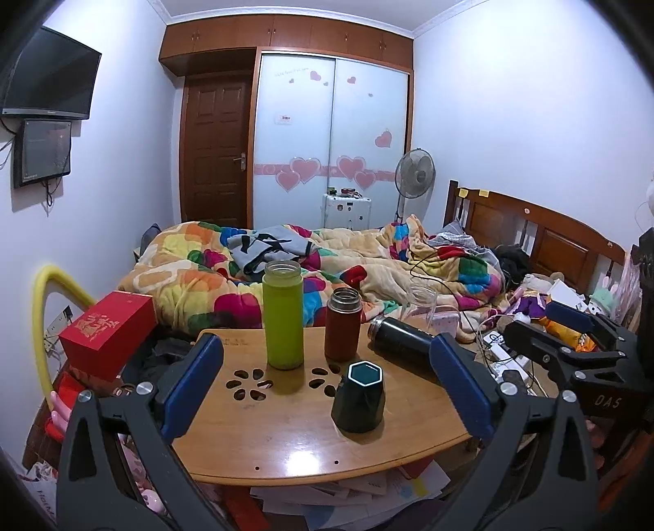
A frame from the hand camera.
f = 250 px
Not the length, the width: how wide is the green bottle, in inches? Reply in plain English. I'd put it at 2.4 inches.
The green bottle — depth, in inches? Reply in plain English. It's 13.6 inches away.
